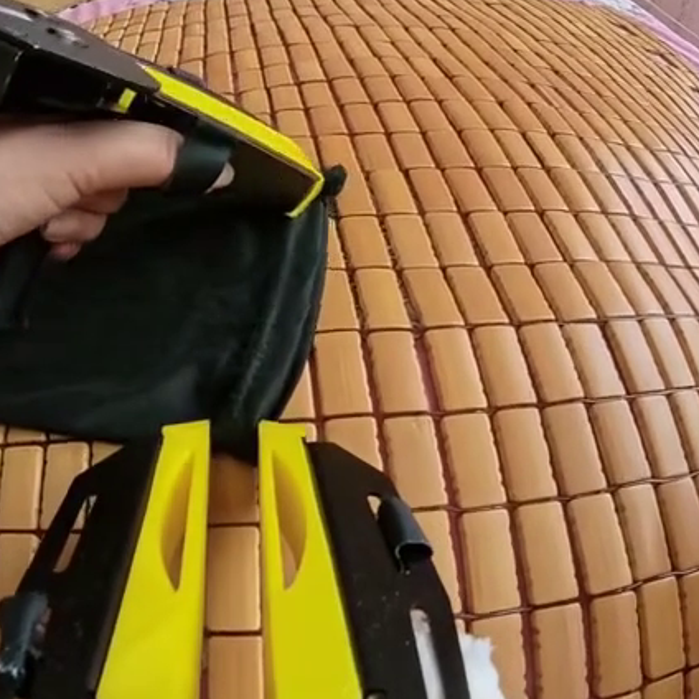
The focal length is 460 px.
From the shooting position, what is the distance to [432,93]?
0.33 meters

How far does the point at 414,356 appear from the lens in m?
0.20

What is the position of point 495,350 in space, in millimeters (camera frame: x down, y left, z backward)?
(-1, -66, -209)

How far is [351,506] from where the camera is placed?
0.09 metres

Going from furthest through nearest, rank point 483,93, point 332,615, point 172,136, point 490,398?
point 483,93 > point 490,398 > point 172,136 > point 332,615

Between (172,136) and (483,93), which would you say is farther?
(483,93)

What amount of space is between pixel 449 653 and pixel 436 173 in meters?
0.26

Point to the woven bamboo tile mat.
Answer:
(556, 279)

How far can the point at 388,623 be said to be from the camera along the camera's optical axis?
6.6cm

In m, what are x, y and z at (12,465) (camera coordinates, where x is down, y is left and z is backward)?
(0.048, 0.147, -0.161)

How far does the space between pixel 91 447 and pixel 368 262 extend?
15.7 cm

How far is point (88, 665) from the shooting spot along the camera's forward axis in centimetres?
4.7

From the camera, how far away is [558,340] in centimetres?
21.4

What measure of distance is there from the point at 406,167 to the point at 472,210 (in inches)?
1.95

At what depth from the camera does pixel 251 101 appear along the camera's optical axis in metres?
0.32

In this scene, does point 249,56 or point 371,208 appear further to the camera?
point 249,56

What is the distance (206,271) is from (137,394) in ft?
0.23

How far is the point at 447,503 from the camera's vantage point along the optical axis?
0.17 meters
